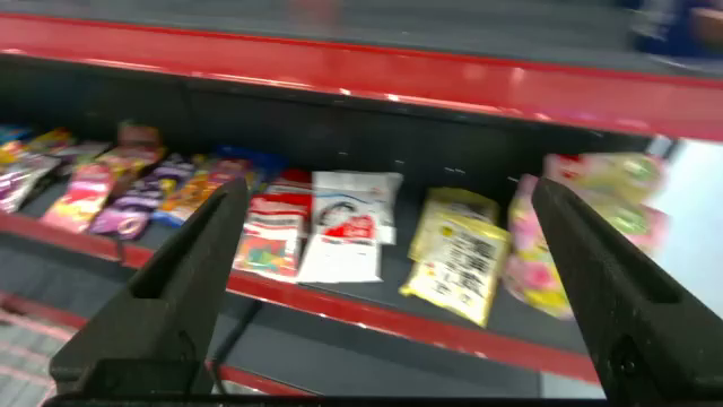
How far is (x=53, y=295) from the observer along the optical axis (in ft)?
3.671

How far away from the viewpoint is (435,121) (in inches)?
26.84

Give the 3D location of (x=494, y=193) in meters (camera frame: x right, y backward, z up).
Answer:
(0.270, -0.762, 0.022)

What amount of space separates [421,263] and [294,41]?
0.426 m

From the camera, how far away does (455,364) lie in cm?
93.4

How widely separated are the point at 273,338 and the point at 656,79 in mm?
959

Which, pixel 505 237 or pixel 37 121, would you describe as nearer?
pixel 505 237

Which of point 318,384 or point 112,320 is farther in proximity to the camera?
point 318,384

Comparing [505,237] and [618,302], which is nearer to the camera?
[618,302]

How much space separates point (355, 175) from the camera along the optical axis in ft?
2.405

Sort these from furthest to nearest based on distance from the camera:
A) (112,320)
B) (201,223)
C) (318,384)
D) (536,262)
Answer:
(318,384), (536,262), (201,223), (112,320)

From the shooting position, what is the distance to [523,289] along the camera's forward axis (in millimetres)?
594

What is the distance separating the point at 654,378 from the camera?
71mm

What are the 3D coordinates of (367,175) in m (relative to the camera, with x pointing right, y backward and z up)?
(0.011, -0.732, 0.056)

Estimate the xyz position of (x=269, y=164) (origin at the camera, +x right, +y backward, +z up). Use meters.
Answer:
(-0.202, -0.814, 0.087)

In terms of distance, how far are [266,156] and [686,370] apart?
2.697 feet

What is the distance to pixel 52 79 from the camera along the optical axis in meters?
0.886

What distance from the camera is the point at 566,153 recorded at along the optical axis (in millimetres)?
655

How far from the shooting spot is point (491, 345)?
586 mm

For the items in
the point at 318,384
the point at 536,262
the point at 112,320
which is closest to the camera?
the point at 112,320

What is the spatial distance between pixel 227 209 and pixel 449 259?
1.868 ft

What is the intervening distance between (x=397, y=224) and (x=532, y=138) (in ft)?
0.940

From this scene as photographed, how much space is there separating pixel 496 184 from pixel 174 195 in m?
0.650
